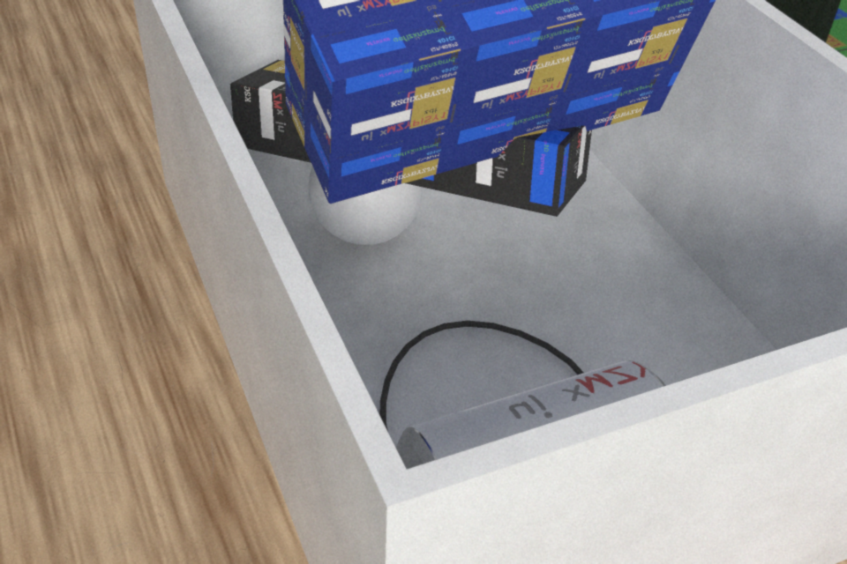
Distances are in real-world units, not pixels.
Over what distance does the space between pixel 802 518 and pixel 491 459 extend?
0.614 feet

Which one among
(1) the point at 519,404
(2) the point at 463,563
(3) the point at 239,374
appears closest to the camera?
(2) the point at 463,563

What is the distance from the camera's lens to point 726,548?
0.39 metres

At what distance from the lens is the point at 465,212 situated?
63.4 centimetres

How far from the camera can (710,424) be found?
31.2 centimetres

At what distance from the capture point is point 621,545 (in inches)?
13.59

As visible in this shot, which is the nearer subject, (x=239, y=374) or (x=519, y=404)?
(x=519, y=404)

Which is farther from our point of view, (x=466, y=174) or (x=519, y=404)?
(x=466, y=174)

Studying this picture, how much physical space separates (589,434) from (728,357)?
0.937ft

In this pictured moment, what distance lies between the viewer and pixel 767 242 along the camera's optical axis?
1.764ft

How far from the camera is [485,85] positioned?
0.43 meters

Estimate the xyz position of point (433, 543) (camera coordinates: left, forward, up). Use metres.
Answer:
(-0.003, 0.291, -0.079)

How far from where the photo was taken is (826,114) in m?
0.47

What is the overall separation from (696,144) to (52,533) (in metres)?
0.41

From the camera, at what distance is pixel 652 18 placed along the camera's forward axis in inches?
17.03

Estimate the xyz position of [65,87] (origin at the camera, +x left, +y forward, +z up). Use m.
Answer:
(0.271, 0.731, 0.147)

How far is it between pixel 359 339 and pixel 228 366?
2.92 inches

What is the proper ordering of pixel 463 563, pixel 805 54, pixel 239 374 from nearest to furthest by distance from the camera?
1. pixel 463 563
2. pixel 805 54
3. pixel 239 374

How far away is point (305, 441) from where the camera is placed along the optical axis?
0.37m

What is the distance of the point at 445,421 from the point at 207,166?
0.16m

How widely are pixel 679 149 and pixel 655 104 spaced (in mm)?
98

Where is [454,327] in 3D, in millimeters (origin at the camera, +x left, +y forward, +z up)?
(-18, 553, -26)
